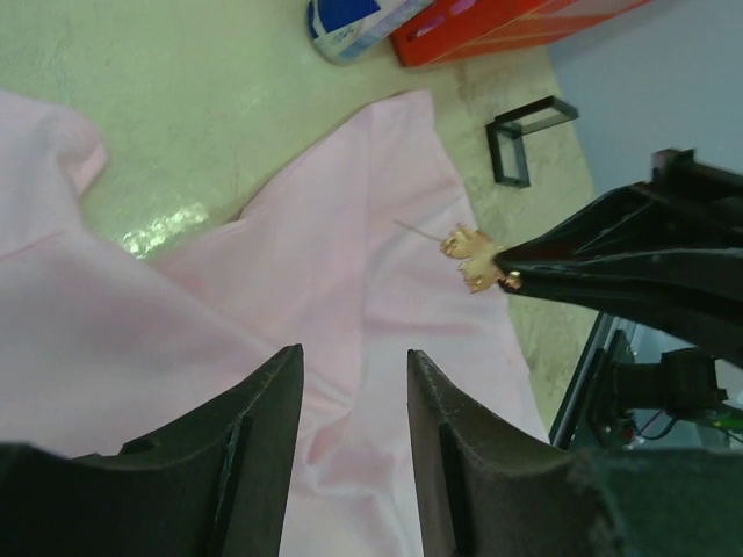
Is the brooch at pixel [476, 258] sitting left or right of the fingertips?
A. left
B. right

B.

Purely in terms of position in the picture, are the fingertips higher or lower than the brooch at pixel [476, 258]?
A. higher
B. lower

B.

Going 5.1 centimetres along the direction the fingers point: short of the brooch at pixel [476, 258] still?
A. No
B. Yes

B.

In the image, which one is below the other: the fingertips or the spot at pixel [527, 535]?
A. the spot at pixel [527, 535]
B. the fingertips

A.

